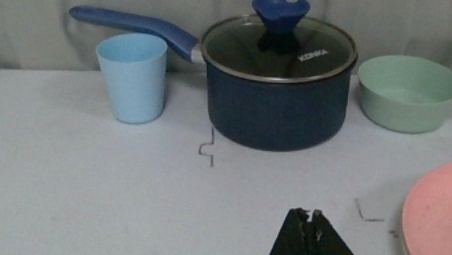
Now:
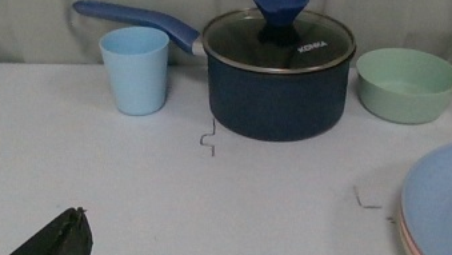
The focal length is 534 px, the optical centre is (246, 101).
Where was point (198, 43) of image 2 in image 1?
[196, 50]
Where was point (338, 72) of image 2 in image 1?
[339, 81]
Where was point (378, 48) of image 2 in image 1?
[379, 55]
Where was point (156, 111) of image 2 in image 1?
[154, 119]
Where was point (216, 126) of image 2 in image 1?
[215, 135]
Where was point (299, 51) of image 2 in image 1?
[299, 59]
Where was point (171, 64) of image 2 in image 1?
[169, 71]
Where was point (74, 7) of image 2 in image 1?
[70, 13]
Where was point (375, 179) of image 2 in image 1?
[377, 191]
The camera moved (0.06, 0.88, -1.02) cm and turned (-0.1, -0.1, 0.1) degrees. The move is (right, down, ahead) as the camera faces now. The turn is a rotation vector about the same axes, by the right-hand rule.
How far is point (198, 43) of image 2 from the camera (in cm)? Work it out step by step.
In image 1: (196, 50)
Lens distortion: small
Corrected for the turn = (196, 50) rotated by (0.1, 0.1, -0.1) degrees = (197, 49)
Parallax in y = 49 - 43 = 6 px, too small to triangulate
Depth by eye ~ 60.9 cm
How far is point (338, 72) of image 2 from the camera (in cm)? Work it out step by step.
In image 1: (339, 81)
Lens distortion: small
Corrected for the turn = (339, 81) rotated by (0.1, 0.1, -0.1) degrees = (340, 80)
Parallax in y = 80 - 72 = 8 px, too small to triangulate
Depth by eye ~ 55.6 cm
